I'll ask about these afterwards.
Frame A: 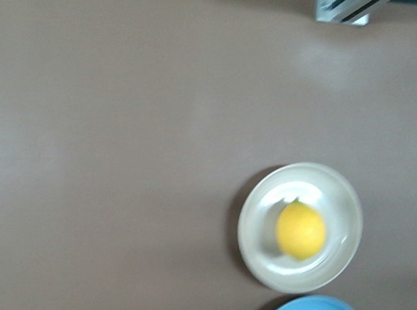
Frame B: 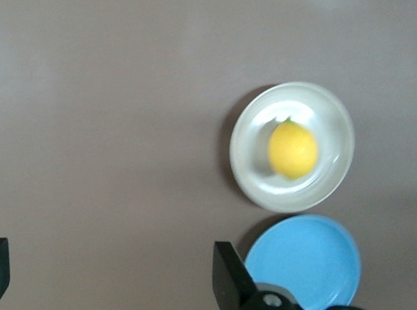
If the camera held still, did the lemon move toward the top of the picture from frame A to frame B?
yes

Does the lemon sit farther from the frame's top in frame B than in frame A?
no

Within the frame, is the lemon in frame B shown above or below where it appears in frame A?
above

